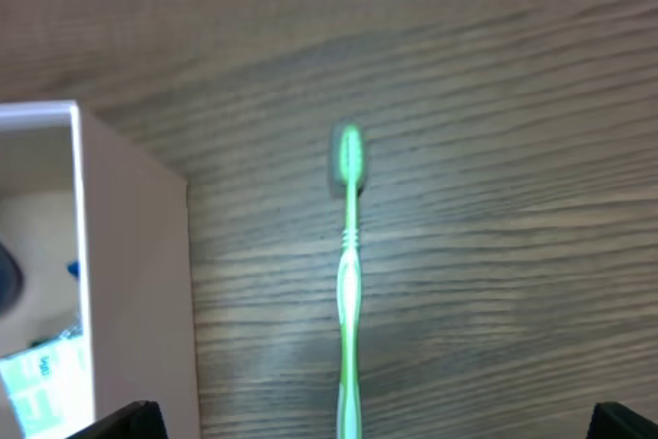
Which side edge of the image, right or left, would the box at (x=23, y=166) reach first if pushed sideways along the shortest route out?
=> Left
If a crop mistakenly cut the part of the box at (x=23, y=166) out of the photo, which half was removed, left or right?
=> Left
